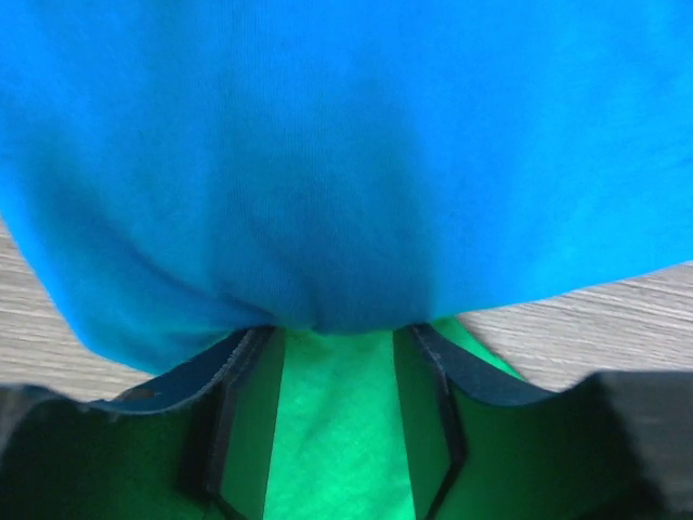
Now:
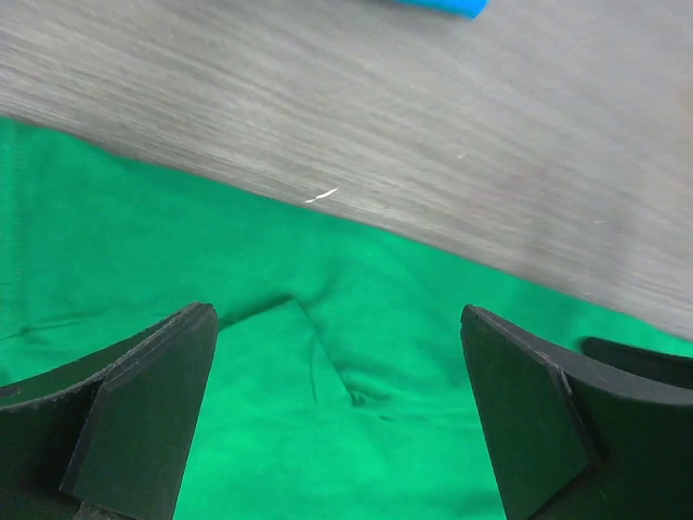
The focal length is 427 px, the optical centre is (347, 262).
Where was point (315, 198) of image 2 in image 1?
out of view
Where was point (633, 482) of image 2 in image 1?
on the gripper
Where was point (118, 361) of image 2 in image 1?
on the gripper
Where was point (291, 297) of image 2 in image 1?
out of view
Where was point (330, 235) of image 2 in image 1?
out of view
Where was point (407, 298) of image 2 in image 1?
out of view
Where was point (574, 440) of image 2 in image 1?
on the gripper
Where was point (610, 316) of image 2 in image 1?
out of view
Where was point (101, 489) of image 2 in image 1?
on the gripper
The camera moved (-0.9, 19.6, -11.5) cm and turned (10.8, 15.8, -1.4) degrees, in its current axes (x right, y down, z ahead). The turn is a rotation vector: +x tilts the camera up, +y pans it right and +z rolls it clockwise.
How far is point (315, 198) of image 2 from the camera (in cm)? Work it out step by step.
Match in image 1: out of view, so can't triangulate
Depth by eye ~ 27.6 cm
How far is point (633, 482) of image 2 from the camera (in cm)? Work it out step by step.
Match in image 1: it moves with the camera, so can't triangulate
Depth by eye ~ 6.3 cm
